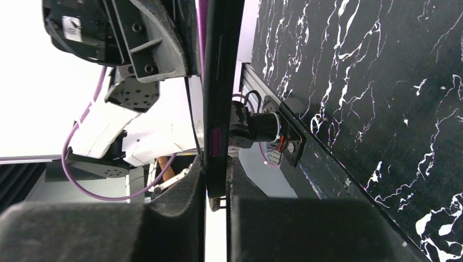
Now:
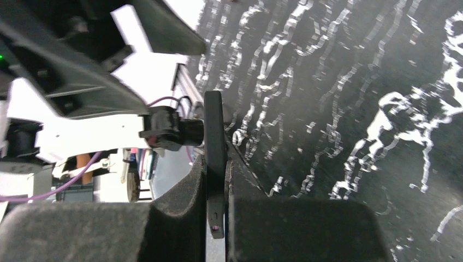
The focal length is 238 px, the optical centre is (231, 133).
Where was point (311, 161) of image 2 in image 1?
[428, 133]
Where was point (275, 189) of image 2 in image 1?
[374, 178]
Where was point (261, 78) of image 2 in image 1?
[337, 47]
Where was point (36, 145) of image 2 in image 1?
[122, 150]
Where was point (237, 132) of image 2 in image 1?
[315, 118]
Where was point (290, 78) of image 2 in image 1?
[379, 33]
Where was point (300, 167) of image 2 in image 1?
[409, 144]
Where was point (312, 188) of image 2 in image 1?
[431, 170]
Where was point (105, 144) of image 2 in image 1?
[179, 146]
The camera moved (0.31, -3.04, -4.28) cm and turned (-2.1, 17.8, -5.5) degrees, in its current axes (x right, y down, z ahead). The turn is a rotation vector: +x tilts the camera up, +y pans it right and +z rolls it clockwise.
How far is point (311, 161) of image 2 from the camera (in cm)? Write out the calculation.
Same point in image 1: (428, 133)
Lens distortion: small
Corrected for the turn = (428, 133) rotated by (2.1, -17.8, 5.5) degrees = (326, 137)
Parallax in y = 137 - 161 = -24 px
Pixels from centre = 137 - 133 = 4 px
Depth = (focal length · move down - pixels from centre · move ahead) / parallax = (238 · (-3.04) - 4 · (-4.28)) / (-24) = (-723.52 - (-17.12)) / (-24) = -706.4 / (-24) = 29.4 cm
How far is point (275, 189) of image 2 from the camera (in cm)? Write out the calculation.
Same point in image 1: (374, 178)
Lens distortion: small
Corrected for the turn = (374, 178) rotated by (2.1, -17.8, 5.5) degrees = (283, 173)
Parallax in y = 173 - 189 = -16 px
Pixels from centre = 173 - 133 = 40 px
Depth = (focal length · move down - pixels from centre · move ahead) / parallax = (238 · (-3.04) - 40 · (-4.28)) / (-16) = (-723.52 - (-171.2)) / (-16) = -552.32 / (-16) = 34.5 cm
